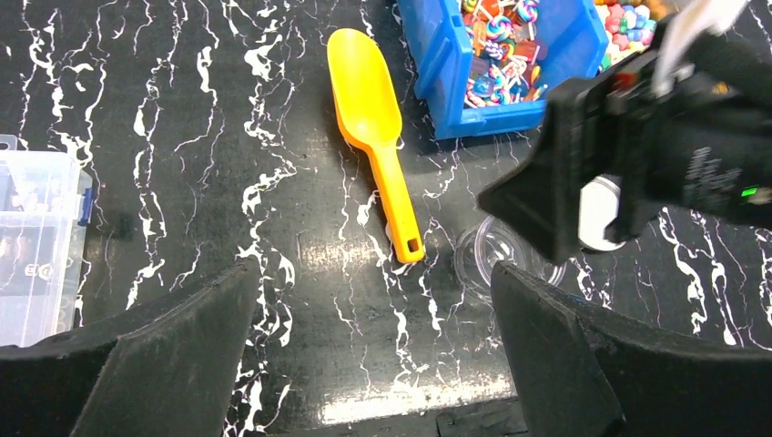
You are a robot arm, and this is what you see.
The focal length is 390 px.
Query: The blue bin at [569, 29] — how far ahead of the fingertips along the approach axis?
[A] 105 cm
[B] 193 cm
[C] 31 cm
[D] 57 cm
Result: C
Query: Is the blue bin at [569, 29] further left than the gripper is?
[A] Yes
[B] No
Result: B
